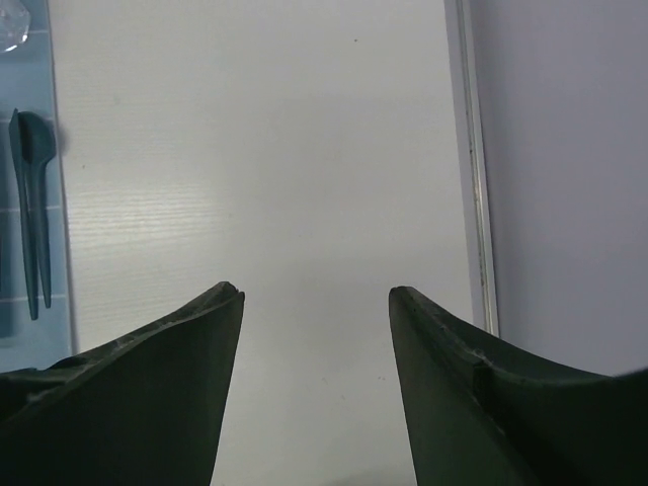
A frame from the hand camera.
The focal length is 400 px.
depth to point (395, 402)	17 in
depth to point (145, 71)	15 in
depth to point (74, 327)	15 in
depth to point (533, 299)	18 in
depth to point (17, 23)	14 in
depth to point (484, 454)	3 in
